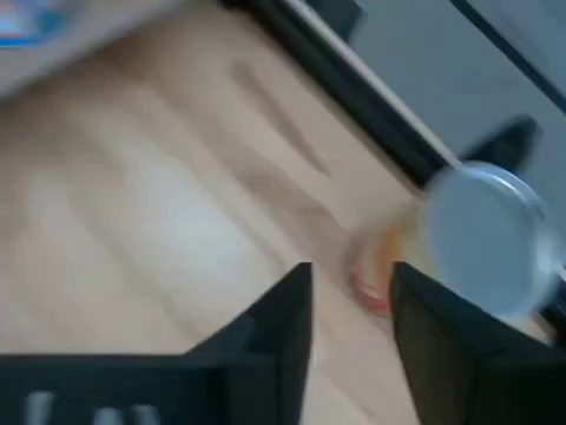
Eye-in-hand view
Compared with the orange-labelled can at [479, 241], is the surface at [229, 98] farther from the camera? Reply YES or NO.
YES.
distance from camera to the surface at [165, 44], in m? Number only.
0.27
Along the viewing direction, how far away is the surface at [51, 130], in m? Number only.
0.24
